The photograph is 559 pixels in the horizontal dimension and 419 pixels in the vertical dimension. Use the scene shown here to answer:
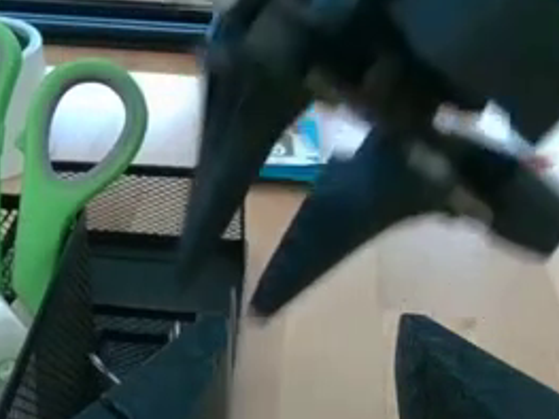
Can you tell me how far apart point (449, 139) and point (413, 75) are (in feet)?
0.110

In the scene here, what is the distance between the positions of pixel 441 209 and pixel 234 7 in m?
0.102

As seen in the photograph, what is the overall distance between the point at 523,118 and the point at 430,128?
0.053 m

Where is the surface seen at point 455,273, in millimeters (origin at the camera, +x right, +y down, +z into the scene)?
(98, 36, 386)

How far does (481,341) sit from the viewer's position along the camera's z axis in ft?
1.125

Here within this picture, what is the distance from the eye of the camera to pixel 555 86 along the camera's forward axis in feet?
0.631

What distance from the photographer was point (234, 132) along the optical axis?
0.746ft

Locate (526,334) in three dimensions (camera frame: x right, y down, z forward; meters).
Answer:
(0.124, 0.063, 0.350)

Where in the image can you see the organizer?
[60,352]

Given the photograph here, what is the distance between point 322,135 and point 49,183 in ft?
0.970

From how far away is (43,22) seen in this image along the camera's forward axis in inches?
24.27

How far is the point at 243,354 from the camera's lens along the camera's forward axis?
1.067ft

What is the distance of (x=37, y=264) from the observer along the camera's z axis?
0.223m

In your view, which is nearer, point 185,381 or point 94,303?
point 185,381

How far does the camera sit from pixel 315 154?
46.9cm

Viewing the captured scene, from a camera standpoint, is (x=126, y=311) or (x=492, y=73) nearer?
(x=492, y=73)

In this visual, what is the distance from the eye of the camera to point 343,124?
0.516 metres

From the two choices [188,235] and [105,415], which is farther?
[188,235]
